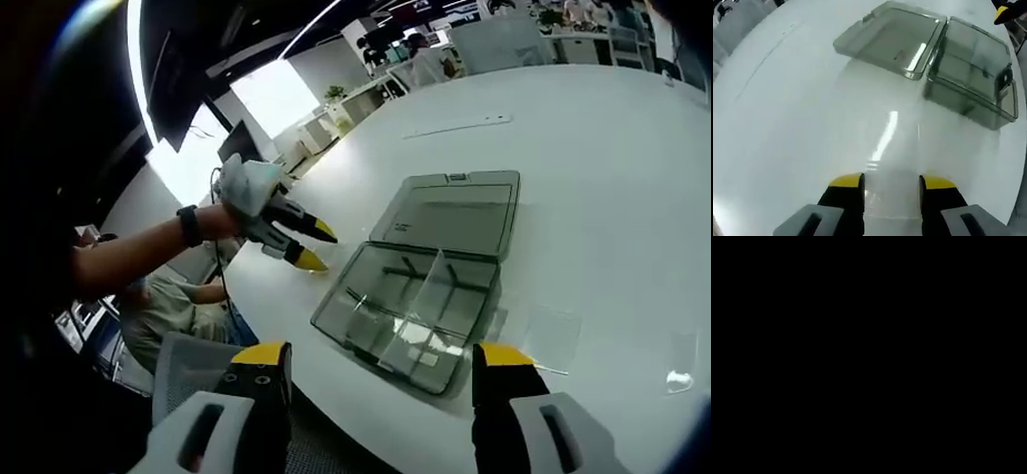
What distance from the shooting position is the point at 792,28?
304mm

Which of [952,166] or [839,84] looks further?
[839,84]

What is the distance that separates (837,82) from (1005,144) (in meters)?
0.255

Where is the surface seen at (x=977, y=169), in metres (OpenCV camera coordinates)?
(0.123, 0.062, 0.119)

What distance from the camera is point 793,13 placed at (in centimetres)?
37.2

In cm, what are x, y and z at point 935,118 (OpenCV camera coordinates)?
(7.6, 0.1, 15.0)

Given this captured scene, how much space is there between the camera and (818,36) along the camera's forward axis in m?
0.250

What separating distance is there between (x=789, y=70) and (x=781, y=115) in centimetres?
9.3

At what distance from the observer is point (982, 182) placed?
4.38 inches

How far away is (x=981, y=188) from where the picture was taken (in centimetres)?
10.8

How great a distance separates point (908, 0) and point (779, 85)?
389mm

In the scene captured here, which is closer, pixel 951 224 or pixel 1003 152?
pixel 951 224

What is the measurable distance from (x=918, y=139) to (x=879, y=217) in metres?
0.096

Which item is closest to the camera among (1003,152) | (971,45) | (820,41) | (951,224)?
(951,224)

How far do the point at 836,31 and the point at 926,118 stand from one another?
0.244 meters

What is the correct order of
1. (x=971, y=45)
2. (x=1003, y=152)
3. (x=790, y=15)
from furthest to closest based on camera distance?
(x=790, y=15) > (x=971, y=45) > (x=1003, y=152)

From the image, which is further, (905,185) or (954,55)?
(954,55)

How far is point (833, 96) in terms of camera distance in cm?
18.2

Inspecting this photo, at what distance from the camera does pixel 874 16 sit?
0.601 feet

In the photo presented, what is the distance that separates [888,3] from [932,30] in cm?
10.6

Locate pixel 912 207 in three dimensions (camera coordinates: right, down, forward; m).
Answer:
(0.041, 0.093, 0.119)

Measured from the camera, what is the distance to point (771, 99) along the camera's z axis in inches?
7.97

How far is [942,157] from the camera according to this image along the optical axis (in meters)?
0.133
